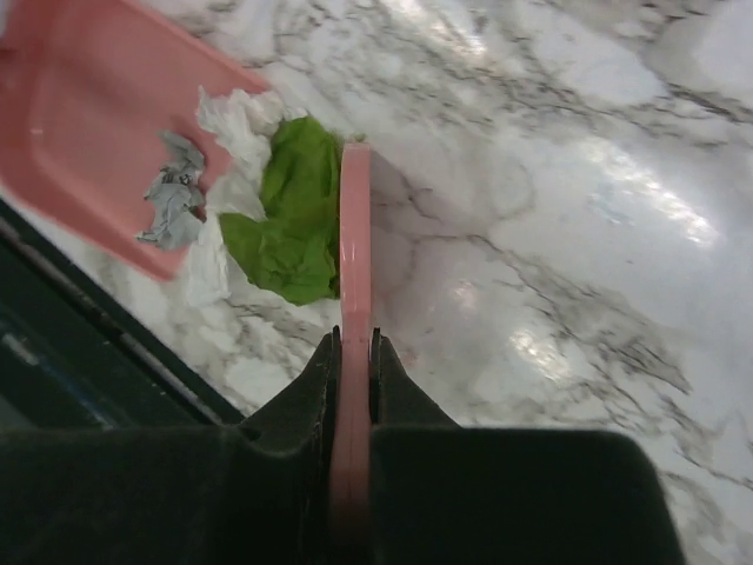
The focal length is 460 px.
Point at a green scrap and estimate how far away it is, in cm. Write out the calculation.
Location: (286, 252)
Edge pixels: (277, 293), (282, 124)
Size in the image = sqrt((282 - 277)^2 + (293 - 124)^2) = 169 px
True size: about 9.0 cm
Depth = focal length * true size / size in the image = 460 * 9.0 / 169 = 24.5 cm
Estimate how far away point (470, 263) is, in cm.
24.6
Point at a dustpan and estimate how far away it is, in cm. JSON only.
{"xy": [100, 73], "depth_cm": 27.1}
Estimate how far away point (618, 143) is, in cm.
21.1
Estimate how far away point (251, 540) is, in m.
0.04
